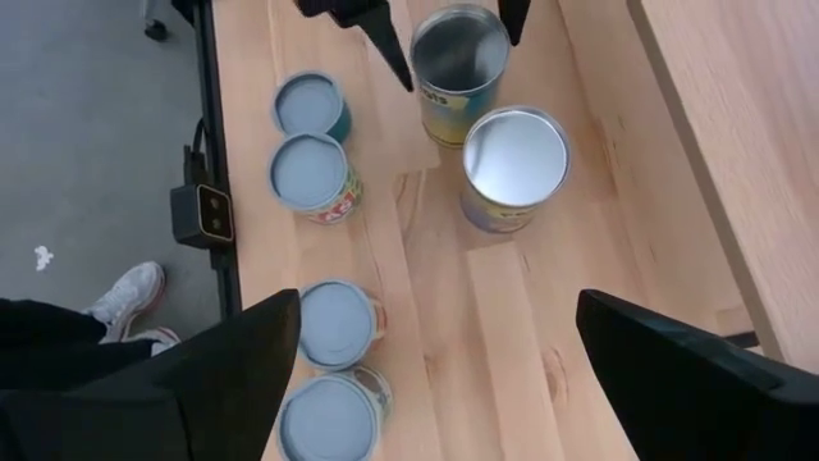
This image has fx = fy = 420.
Q1. need to line up on the can at (458,49), how much each way
A1. 2.5 cm to the right, 7.4 cm up

Q2. The can at (458,49): still ahead of the fingertips after they advance 50 cm in the direction they face? True or false?
A2. false

